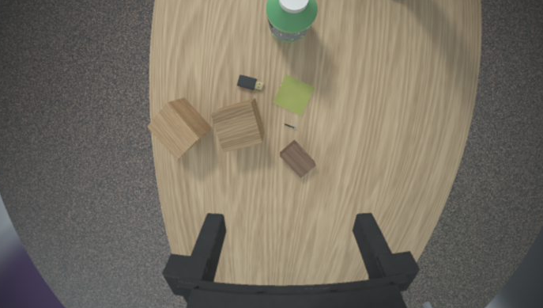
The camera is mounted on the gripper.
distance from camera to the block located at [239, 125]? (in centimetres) 31.4
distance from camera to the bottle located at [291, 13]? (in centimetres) 21.2
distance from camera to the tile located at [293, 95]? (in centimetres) 35.3
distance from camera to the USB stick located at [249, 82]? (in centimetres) 34.1
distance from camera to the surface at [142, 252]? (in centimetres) 170.3
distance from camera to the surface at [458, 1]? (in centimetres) 26.7
